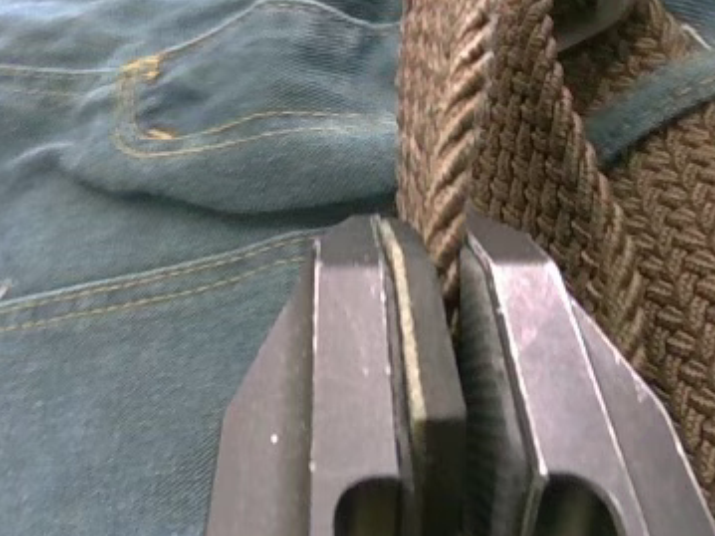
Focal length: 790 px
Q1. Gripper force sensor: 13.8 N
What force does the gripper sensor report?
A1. 13.8 N

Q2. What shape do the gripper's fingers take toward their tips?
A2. The fingers taper toward their tips, with flat, angled faces.

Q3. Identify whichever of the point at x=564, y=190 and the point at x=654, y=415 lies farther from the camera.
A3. point at x=564, y=190

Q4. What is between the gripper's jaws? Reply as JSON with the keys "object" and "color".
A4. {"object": "woven strap", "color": "brown"}

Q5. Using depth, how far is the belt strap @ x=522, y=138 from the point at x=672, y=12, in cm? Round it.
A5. 6

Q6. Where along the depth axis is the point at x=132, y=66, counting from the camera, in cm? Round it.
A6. 24

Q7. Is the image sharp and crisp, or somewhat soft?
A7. The image is somewhat soft and low in resolution, though the main textures are still visible.

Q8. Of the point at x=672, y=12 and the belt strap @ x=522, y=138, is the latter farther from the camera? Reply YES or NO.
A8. NO

